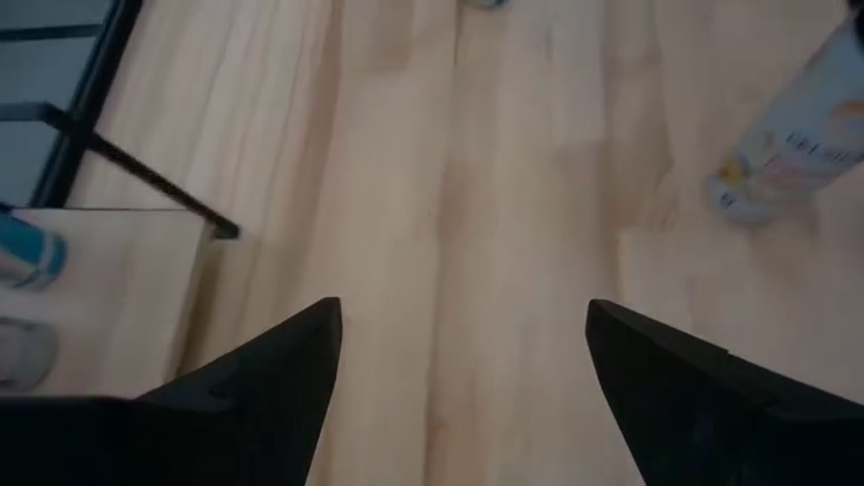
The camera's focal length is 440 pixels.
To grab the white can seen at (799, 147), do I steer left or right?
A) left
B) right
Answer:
B
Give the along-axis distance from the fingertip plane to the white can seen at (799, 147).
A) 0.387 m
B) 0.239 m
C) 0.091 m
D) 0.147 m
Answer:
D
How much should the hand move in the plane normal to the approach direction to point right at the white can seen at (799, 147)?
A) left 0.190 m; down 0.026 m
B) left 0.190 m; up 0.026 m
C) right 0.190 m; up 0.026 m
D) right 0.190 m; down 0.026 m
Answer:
C
